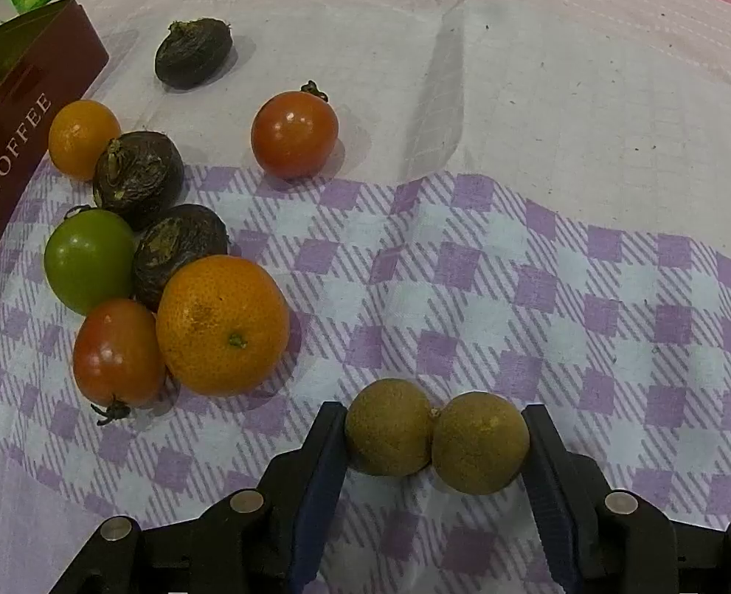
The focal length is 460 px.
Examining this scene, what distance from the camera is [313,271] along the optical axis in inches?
5.83

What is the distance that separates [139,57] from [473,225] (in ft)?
0.725

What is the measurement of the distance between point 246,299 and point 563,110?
143 millimetres

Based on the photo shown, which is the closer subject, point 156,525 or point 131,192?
point 156,525

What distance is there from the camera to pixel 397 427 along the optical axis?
10.5 cm

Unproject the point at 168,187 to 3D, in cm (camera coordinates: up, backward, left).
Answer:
(4.1, -15.8, 7.6)

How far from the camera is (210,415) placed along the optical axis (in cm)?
13.4

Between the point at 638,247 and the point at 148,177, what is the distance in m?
0.179

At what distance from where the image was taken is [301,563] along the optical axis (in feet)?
0.232

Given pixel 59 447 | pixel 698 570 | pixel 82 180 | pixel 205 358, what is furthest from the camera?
pixel 82 180

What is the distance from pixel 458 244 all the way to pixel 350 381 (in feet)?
0.172

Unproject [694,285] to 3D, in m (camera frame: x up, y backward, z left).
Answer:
(0.004, -0.128, -0.113)

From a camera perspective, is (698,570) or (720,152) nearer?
(698,570)

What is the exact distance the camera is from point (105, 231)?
13.3 centimetres

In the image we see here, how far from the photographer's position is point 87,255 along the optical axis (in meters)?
0.128

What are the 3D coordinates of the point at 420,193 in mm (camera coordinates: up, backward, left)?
(35, -148, -18)

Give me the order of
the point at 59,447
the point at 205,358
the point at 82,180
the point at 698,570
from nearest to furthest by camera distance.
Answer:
1. the point at 698,570
2. the point at 205,358
3. the point at 59,447
4. the point at 82,180

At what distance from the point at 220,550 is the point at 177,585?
0.015 metres

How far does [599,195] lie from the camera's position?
14.6 cm

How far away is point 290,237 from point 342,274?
24 millimetres

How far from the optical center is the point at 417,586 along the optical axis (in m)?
0.107

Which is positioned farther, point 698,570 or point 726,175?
point 726,175

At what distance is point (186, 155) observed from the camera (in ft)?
0.586
